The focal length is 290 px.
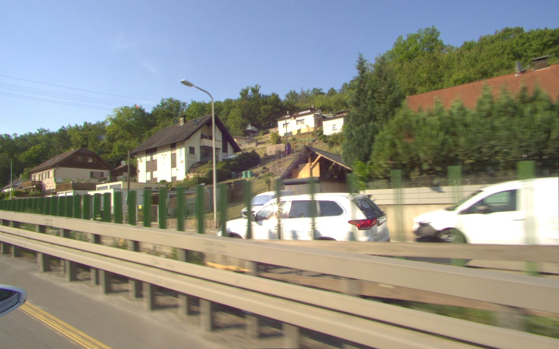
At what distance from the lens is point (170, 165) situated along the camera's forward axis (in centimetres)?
4252

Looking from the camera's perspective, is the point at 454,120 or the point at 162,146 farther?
the point at 162,146

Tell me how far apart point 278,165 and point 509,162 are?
3280 cm

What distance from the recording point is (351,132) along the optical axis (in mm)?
16524

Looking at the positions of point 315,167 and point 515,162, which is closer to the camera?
point 515,162

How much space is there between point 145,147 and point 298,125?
105ft

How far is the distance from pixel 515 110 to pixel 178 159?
3942 cm

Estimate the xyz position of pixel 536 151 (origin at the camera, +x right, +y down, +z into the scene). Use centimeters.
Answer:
(756, -80, 842)

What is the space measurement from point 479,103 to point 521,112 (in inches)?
46.2

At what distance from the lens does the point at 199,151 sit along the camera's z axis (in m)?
42.9

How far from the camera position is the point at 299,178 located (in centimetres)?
2080

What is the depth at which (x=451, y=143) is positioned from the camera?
9591 millimetres

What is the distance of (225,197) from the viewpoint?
570 cm

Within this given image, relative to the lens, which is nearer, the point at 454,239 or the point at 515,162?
the point at 454,239

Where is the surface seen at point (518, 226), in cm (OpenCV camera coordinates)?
(559, 106, 671)

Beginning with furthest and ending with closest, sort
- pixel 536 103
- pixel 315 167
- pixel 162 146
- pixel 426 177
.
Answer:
pixel 162 146 → pixel 315 167 → pixel 426 177 → pixel 536 103

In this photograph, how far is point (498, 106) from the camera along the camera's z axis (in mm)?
9143

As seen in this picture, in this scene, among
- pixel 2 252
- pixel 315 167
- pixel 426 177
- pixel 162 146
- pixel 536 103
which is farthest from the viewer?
pixel 162 146

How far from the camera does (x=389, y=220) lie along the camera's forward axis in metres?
5.58

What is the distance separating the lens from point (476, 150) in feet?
30.4

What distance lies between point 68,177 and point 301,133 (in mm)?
44334

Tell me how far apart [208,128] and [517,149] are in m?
43.7

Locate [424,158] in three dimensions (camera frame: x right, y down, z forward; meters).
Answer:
(5.05, -0.73, 10.02)
